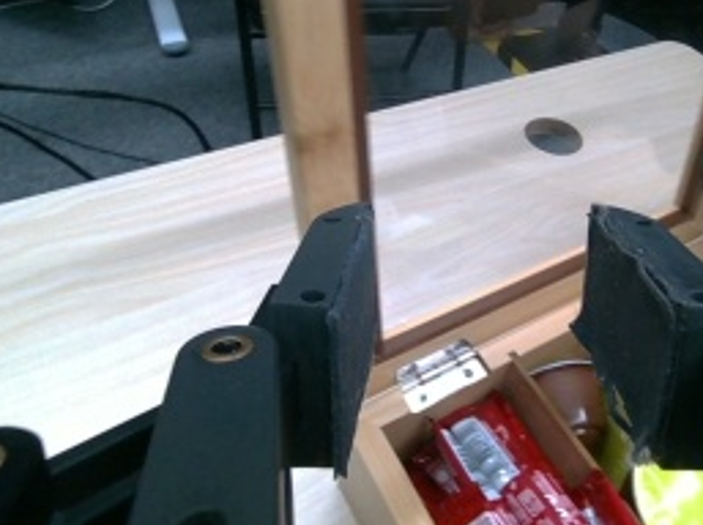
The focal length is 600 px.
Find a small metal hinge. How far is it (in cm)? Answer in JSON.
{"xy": [449, 367], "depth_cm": 25.5}
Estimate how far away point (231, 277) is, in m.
0.362
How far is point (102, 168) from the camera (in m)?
1.262
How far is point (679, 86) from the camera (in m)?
0.283
